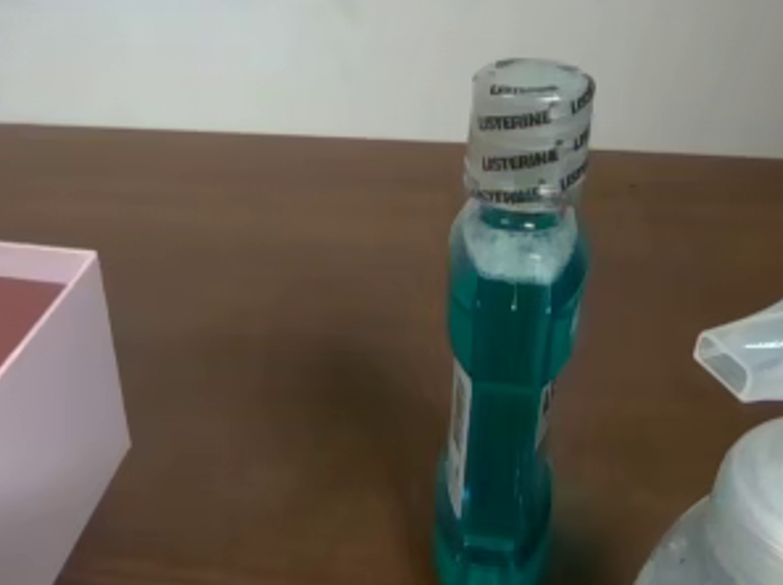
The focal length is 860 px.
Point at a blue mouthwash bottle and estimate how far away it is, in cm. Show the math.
Position in the image: (515, 238)
Edges: (452, 337), (571, 343)
Apparent size = √((571 - 452)² + (343 - 337)²) = 119 px
Real size ≈ 3.1 cm
Distance from the camera = focal length × real size / apparent size = 860 × 3.1 / 119 = 22.4 cm
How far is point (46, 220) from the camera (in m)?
0.52
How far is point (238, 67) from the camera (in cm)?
61.0
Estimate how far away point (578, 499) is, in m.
0.33
